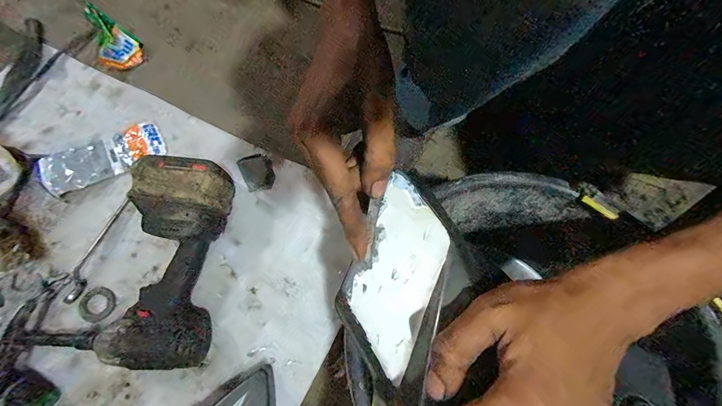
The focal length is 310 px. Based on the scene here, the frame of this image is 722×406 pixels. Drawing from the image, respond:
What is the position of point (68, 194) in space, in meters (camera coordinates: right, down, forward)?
(-0.446, -0.013, 0.479)

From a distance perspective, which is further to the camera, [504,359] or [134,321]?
[134,321]

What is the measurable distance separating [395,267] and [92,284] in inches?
17.87

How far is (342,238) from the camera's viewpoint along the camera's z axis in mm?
456

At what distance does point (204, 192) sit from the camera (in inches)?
16.31

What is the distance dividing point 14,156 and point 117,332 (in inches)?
14.12

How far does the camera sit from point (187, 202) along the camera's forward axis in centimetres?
40.9

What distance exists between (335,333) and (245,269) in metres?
0.16

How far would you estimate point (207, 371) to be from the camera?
41.5cm

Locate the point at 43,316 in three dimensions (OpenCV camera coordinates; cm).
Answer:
(-41.9, 15.0, 41.6)

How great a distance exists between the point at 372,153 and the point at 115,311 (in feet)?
1.46

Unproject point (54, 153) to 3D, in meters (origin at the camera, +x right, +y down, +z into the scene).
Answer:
(-0.486, -0.079, 0.499)

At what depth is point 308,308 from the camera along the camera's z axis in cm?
43.2

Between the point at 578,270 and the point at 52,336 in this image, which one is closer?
the point at 578,270

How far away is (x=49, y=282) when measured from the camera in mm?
432

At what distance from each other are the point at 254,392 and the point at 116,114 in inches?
19.76

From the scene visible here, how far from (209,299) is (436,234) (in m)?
0.35

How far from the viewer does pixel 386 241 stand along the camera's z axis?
0.24 meters

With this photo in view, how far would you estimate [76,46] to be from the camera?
23.04 inches

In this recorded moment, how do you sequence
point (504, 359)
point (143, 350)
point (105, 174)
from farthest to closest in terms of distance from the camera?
1. point (105, 174)
2. point (143, 350)
3. point (504, 359)

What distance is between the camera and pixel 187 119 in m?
0.53

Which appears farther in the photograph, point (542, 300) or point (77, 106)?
point (77, 106)

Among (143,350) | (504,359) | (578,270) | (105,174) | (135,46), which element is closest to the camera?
(504,359)
